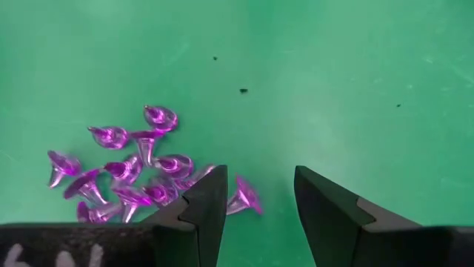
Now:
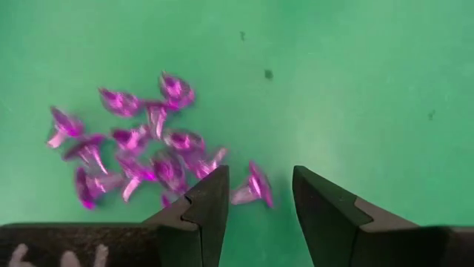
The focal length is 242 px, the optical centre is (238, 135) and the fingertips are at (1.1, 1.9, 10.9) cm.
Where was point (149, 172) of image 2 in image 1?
[144, 197]
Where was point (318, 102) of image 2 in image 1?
[297, 109]
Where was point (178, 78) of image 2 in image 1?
[161, 107]
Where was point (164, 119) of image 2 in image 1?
[153, 146]
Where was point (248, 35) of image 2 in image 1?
[221, 56]
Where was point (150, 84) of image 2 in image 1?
[135, 117]
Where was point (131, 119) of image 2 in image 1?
[122, 151]
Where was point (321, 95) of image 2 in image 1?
[299, 101]
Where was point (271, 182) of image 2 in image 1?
[259, 192]
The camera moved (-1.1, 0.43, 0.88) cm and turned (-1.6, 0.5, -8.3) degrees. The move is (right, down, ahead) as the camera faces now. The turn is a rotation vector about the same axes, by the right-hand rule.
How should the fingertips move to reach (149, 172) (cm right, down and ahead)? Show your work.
Same point in image 1: (144, 197)
Lens distortion: small
Corrected for the turn = (144, 197) rotated by (1.6, -0.5, 8.3) degrees = (135, 176)
Shift in x = 135 - 149 = -14 px
Pixels from centre = 135 - 238 = -103 px
Depth = (focal length * move right - pixels from centre * move ahead) / shift = (242 * (-1.1) - (-103) * 0.88) / (-14) = (-266.2 - (-90.64)) / (-14) = -175.56 / (-14) = 12.5 cm
Right of the camera = (x - centre x) * depth / focal length = (149 - 238) * 12.5 / 242 = -4.6 cm
Down from the camera = (y - centre y) * depth / focal length = (172 - 135) * 12.5 / 242 = 1.9 cm
Offset = (right, down, depth) - fingertips = (-4.6, 1.9, 12.5) - (1.1, 1.9, 10.9) = (-5.7, 0.0, 1.6) cm
Between the fingers? no
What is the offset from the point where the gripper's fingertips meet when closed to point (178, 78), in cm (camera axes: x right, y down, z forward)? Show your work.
Same point in image 1: (161, 107)
Lens distortion: small
Corrected for the turn = (161, 107) rotated by (1.6, -0.5, 8.3) degrees = (164, 89)
Shift in x = 164 - 178 = -14 px
Pixels from centre = 164 - 238 = -74 px
Depth = (focal length * move right - pixels from centre * move ahead) / shift = (242 * (-1.1) - (-74) * 0.88) / (-14) = (-266.2 - (-65.12)) / (-14) = -201.08 / (-14) = 14.4 cm
Right of the camera = (x - centre x) * depth / focal length = (178 - 238) * 14.4 / 242 = -3.6 cm
Down from the camera = (y - centre y) * depth / focal length = (78 - 135) * 14.4 / 242 = -3.4 cm
Offset = (right, down, depth) - fingertips = (-3.6, -3.4, 14.4) - (1.1, 1.9, 10.9) = (-4.7, -5.3, 3.5) cm
Between the fingers? no
